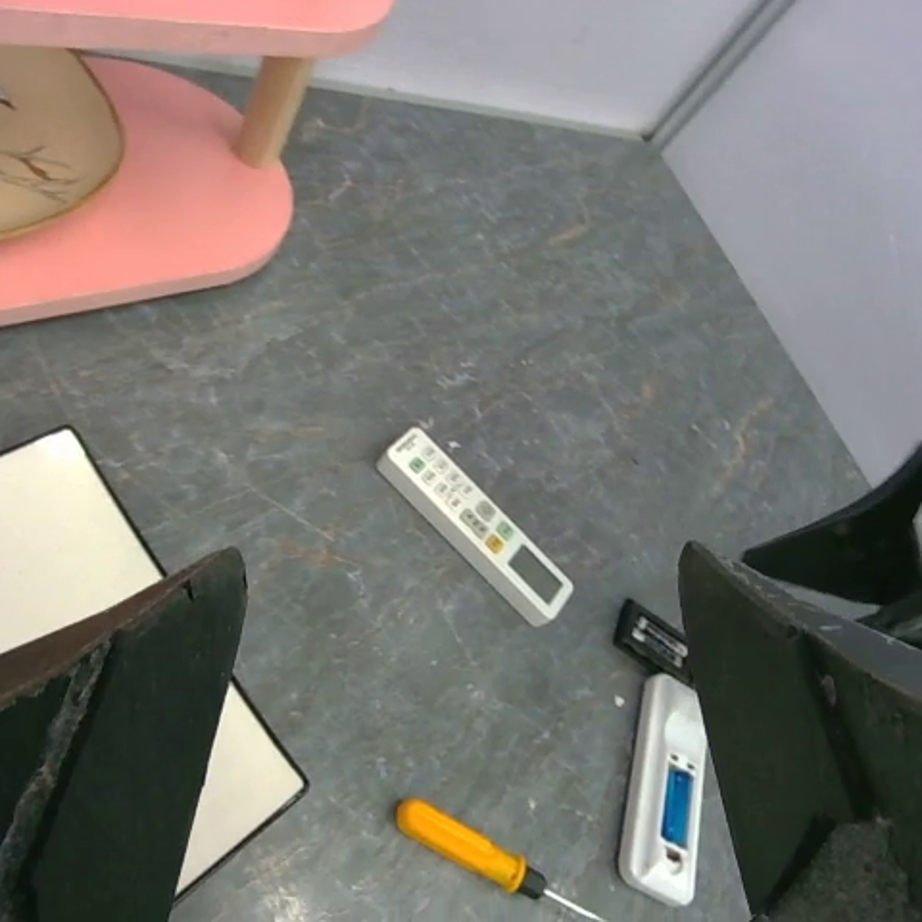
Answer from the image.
1. How far must you still advance to be level with the screwdriver at x=421, y=821, in centimeters? Just the number.
2.4
2. Measure how far the white remote at x=425, y=475 is from the gripper's fingertips. I need it in centimeters. Just the number.
32.5
3. In which lateral direction, left or right, does the screwdriver at x=421, y=821 sit relative to the gripper?
left
